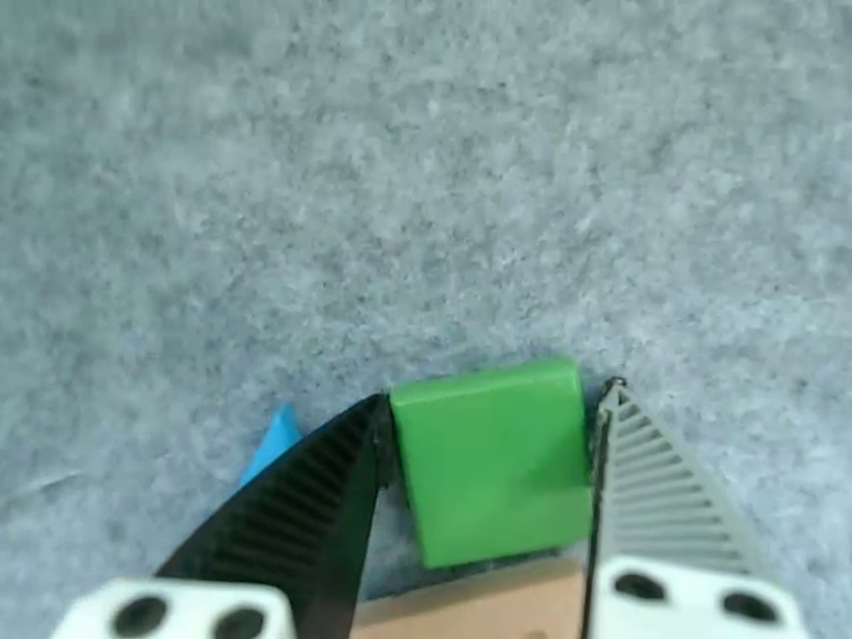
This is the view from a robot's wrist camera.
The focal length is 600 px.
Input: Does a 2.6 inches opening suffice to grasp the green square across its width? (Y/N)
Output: Y.
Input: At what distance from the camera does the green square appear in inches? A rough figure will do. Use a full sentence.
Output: Relative to the camera, the green square sits at a depth of 4 inches.
